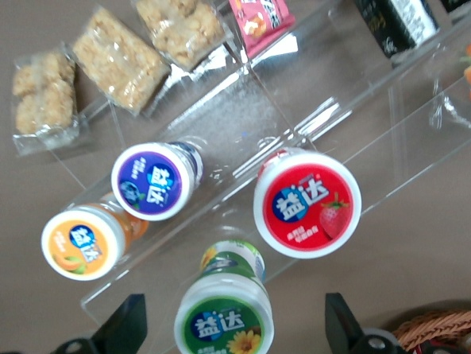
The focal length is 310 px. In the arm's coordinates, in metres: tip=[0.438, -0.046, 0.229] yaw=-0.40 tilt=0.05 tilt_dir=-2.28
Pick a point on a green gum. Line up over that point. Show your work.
Green gum: at (225, 321)
Where the gripper would land: (240, 284)
Error right in the picture ≈ -0.008 m
Error up in the picture ≈ -0.019 m
Picture right, in the arm's axes = (cos(yaw), sin(yaw)) = (cos(-0.40), sin(-0.40)) = (0.921, -0.389)
Picture up, in the arm's axes = (-sin(yaw), cos(yaw)) = (0.389, 0.921)
Move = error right × picture right + error up × picture up = -0.008 × (0.921, -0.389) + (-0.019) × (0.389, 0.921) = (-0.015, -0.014) m
Goal = tip + move = (0.438, -0.046) + (-0.015, -0.014) = (0.423, -0.060) m
Distance to move = √((-0.015)² + (-0.014)²) = 0.021 m
Lined up already (within 0.02 m)? 0.021 ≥ 0.02, so no
